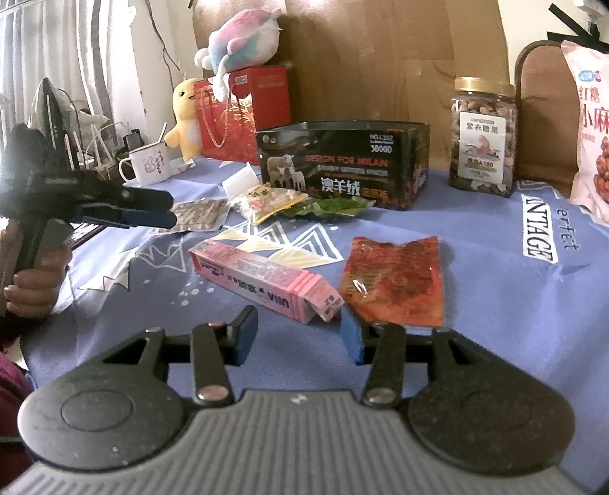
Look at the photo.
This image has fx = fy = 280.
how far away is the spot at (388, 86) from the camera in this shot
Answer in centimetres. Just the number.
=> 41.5
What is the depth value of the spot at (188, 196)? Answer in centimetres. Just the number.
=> 41.6
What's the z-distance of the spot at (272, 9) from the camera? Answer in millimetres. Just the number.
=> 450
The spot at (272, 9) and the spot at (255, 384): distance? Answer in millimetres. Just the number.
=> 656
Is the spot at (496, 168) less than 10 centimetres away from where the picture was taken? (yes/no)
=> No.
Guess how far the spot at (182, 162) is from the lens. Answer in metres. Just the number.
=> 0.652
